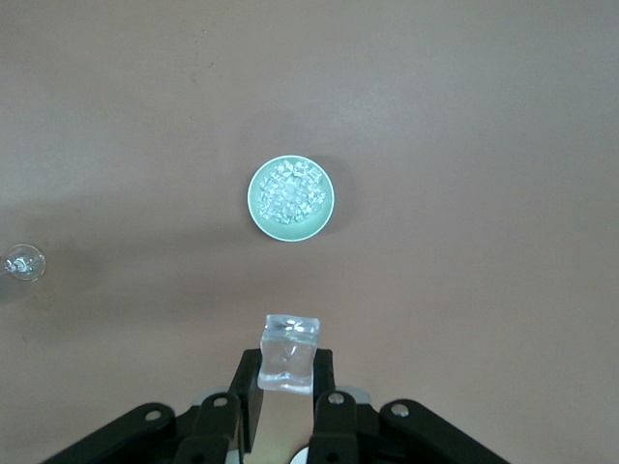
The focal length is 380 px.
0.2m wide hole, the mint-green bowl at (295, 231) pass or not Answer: Yep.
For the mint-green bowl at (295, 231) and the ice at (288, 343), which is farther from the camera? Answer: mint-green bowl
